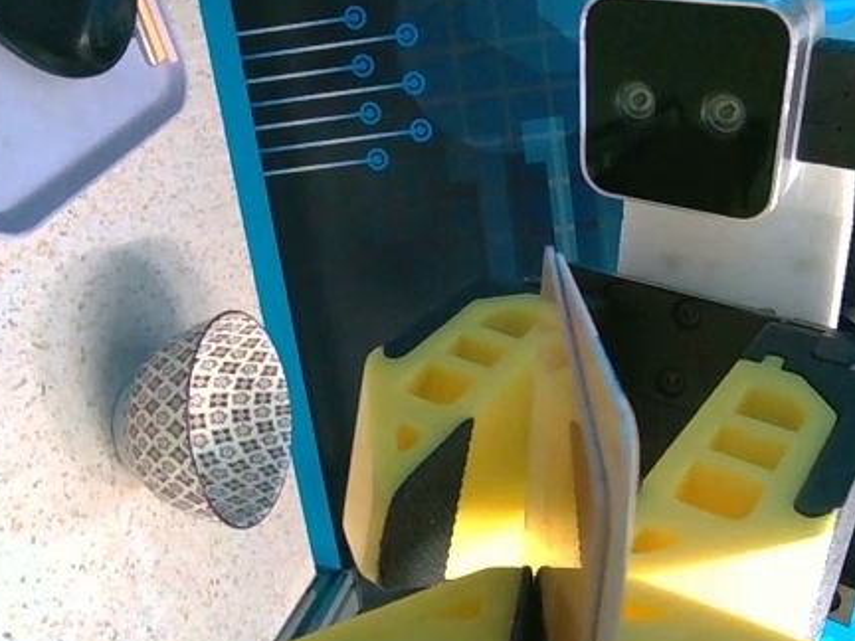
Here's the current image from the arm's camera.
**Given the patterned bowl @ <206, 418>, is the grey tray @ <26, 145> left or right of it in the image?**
left

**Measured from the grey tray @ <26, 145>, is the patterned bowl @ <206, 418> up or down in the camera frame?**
down

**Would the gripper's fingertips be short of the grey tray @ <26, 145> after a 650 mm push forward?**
no

